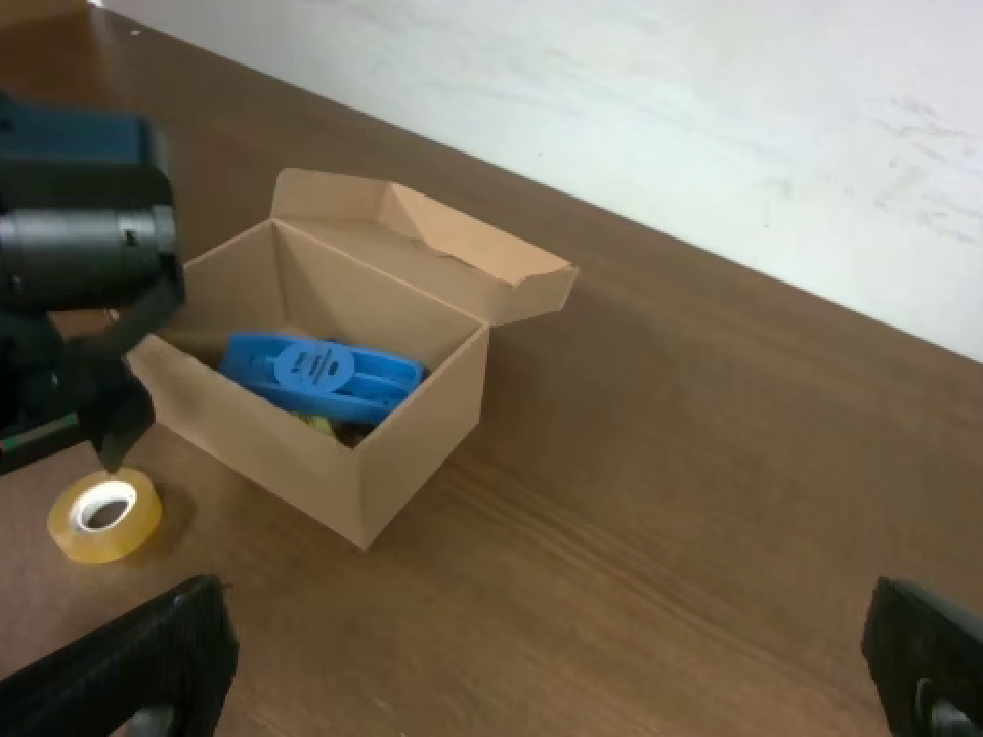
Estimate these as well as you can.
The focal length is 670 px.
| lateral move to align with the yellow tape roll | 26.6 cm left. |
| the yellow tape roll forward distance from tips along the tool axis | 23.3 cm. |
